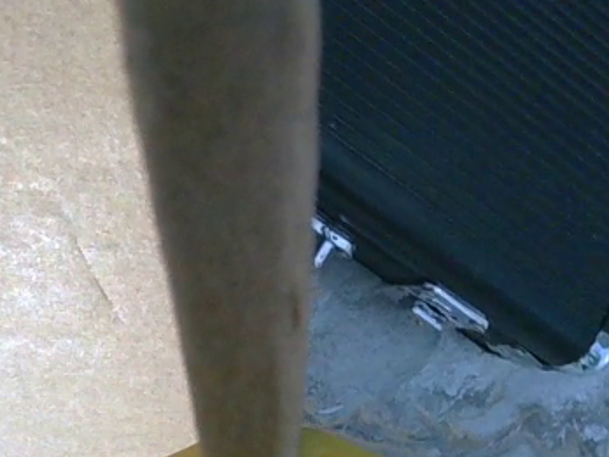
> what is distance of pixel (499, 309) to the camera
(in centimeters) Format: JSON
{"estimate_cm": 21.9}
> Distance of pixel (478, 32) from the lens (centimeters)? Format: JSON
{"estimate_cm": 22.1}
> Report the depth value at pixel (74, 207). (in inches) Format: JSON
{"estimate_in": 8.4}
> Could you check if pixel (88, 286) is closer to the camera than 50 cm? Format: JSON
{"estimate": true}
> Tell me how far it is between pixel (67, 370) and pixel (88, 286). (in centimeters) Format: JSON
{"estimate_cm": 2.8}
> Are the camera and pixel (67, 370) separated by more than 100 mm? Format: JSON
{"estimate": true}
